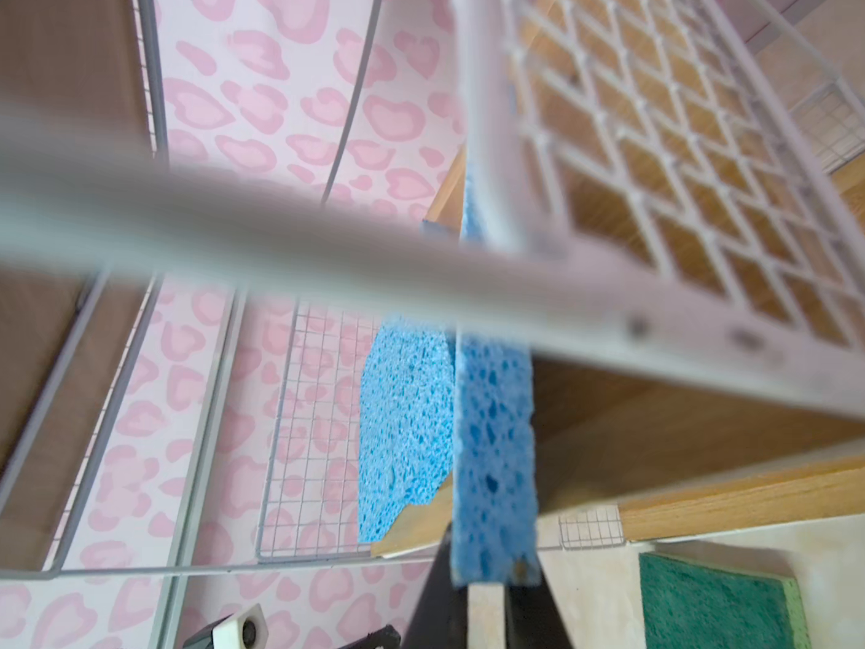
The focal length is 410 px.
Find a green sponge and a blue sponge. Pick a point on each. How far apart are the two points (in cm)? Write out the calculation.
Green sponge: at (723, 619), depth ≈ 29.1 cm
Blue sponge: at (494, 517), depth ≈ 7.2 cm
Gap across the image ≈ 24.0 cm
Depth gap = 29.1 - 7.2 = 21.9 cm
Straight-line distance = √(gap across the image² + depth gap²) = √(24.0² + 21.9²) = 32.5 cm
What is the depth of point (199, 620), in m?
0.61
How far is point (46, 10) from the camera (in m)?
0.13
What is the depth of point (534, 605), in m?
0.07
